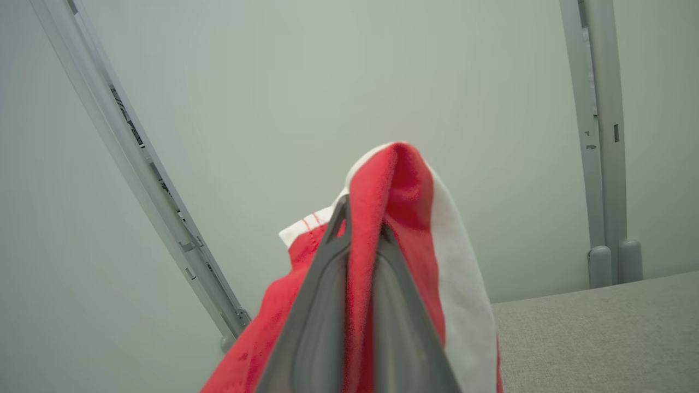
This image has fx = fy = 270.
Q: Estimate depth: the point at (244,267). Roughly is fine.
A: 70 centimetres or so.
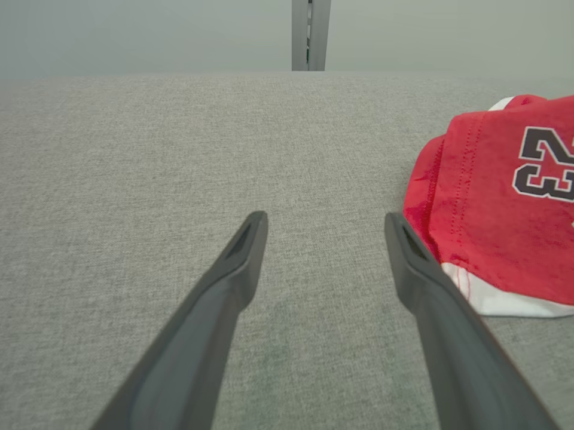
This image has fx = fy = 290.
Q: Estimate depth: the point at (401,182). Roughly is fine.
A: 19 centimetres or so.
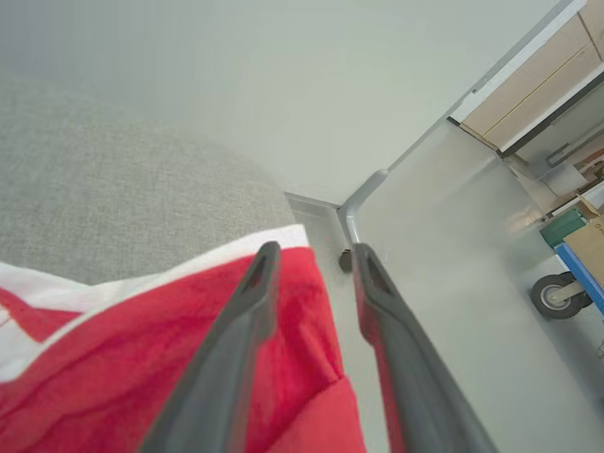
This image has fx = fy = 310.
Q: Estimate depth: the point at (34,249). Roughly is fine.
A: 15 centimetres or so.
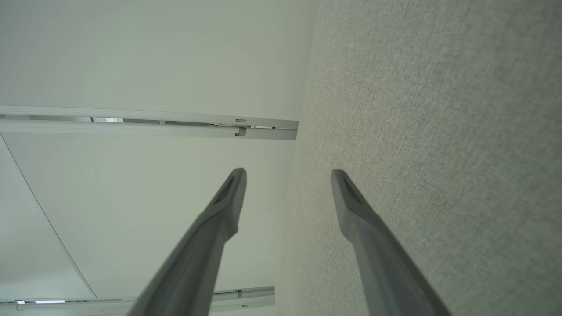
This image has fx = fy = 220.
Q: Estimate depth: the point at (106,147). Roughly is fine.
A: 67 centimetres or so.
